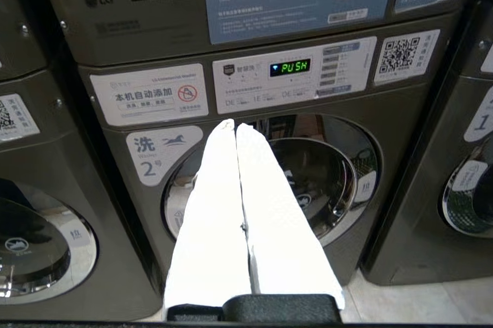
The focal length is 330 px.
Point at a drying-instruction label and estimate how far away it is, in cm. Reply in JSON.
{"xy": [153, 95], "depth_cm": 56.5}
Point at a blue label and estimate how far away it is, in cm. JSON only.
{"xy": [263, 5], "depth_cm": 47.6}
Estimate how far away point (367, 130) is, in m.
0.681
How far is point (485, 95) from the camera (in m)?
0.630
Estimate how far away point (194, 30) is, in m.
0.492
